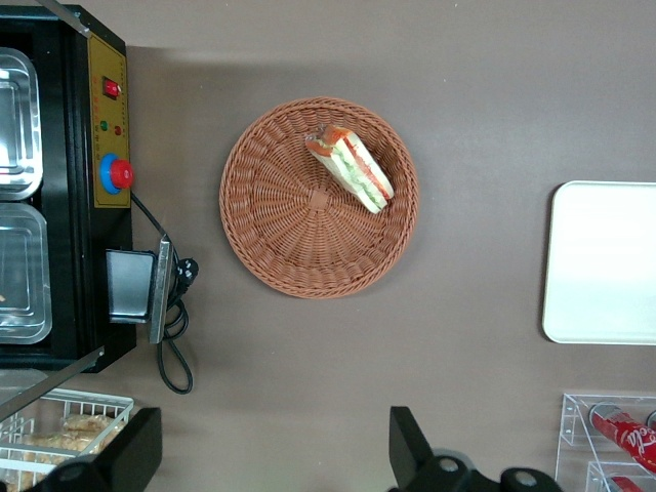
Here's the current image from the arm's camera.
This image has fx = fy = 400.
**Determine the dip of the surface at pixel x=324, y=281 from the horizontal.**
45°.

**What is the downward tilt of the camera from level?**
85°.

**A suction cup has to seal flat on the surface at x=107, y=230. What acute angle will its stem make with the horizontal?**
1°.

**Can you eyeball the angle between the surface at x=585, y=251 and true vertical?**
90°.

